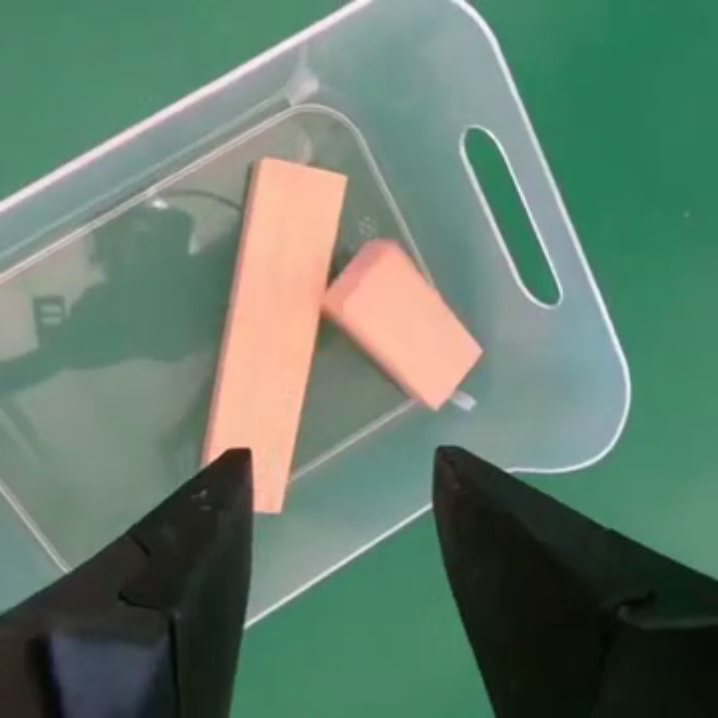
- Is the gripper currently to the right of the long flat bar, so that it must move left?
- Yes.
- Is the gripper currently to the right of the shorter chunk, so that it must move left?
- No.
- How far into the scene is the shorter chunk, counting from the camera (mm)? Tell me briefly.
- Roughly 224 mm from the viewpoint.
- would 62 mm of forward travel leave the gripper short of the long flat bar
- Yes.
